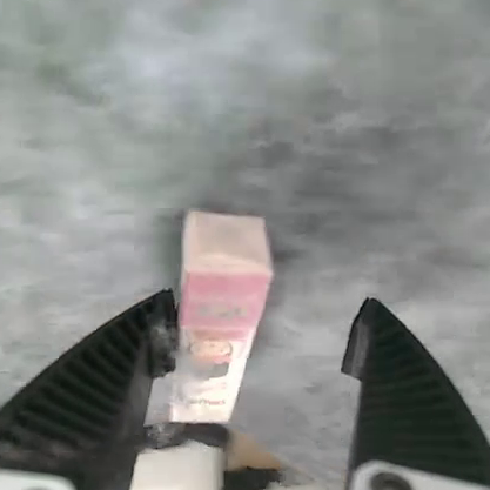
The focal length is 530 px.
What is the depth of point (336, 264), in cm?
11.8
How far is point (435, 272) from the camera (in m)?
0.119
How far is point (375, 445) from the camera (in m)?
0.084
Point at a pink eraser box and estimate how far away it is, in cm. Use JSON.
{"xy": [226, 274], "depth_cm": 9.6}
